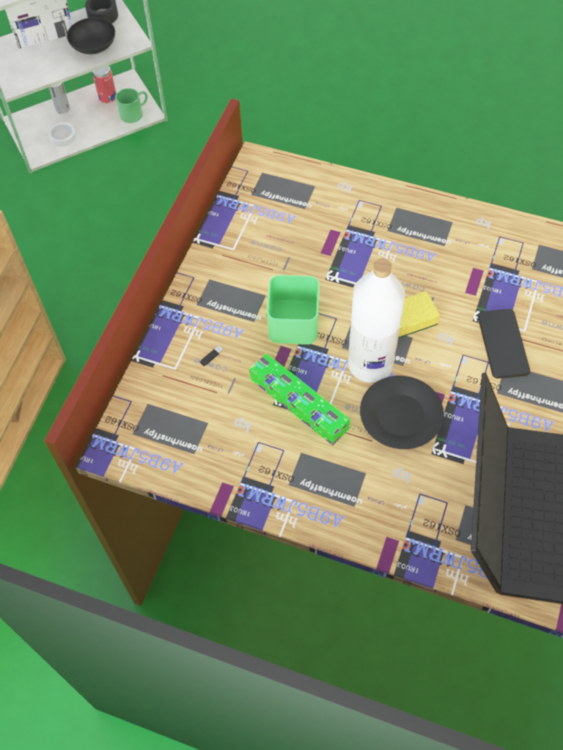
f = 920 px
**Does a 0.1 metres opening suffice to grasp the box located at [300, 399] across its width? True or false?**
true

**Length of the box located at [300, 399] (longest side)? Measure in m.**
Maybe 0.22 metres.

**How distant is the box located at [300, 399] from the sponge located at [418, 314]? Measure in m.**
They're about 0.30 metres apart.

